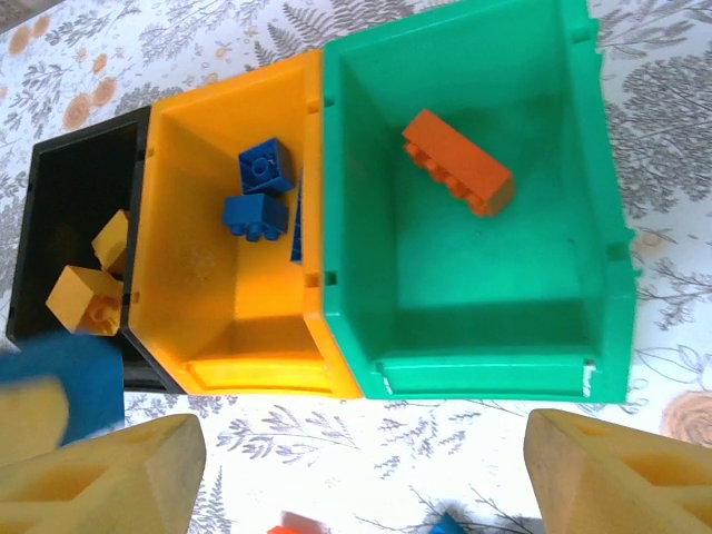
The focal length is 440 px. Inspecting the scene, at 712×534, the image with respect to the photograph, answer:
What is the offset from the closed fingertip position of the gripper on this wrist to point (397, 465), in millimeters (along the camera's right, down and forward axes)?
(21, 77, 152)

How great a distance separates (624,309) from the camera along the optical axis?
15.2 centimetres

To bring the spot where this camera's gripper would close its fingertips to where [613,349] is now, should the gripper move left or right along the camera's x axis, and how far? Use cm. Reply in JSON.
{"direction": "right", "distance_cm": 9.6}

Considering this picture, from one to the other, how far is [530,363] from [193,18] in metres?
0.406

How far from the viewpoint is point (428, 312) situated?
9.86 inches

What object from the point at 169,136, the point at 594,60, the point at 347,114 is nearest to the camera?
the point at 594,60

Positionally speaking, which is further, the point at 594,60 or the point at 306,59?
the point at 306,59

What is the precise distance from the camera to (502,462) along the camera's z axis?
0.735ft

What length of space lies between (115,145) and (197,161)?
6.7 centimetres

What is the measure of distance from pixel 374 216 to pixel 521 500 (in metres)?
0.164

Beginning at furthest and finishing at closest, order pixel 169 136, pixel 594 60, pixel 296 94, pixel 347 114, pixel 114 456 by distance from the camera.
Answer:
pixel 169 136 > pixel 296 94 > pixel 347 114 > pixel 594 60 > pixel 114 456

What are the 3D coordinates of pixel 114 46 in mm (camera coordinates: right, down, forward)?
(-249, -223, 435)

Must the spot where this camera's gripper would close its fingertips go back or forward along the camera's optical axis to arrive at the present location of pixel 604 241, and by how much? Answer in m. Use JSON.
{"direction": "forward", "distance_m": 0.060}

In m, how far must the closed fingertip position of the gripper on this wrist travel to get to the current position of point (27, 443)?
0.107

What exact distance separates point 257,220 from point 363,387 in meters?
0.124

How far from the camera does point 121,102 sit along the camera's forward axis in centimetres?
41.2

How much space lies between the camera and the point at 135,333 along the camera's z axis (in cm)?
24.1

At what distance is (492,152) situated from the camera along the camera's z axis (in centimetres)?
25.3

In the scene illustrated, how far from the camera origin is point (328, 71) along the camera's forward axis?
0.217 m

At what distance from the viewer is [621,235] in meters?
0.152

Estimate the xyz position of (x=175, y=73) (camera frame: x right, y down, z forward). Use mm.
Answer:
(-166, -174, 388)

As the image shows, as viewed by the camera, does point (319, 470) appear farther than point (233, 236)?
No

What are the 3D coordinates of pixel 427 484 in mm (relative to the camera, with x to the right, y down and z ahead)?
(38, 120, 237)

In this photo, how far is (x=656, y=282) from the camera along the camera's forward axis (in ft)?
0.692

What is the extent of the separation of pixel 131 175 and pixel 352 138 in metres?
0.223

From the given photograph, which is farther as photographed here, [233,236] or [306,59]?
[233,236]

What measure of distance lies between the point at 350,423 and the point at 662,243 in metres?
0.194
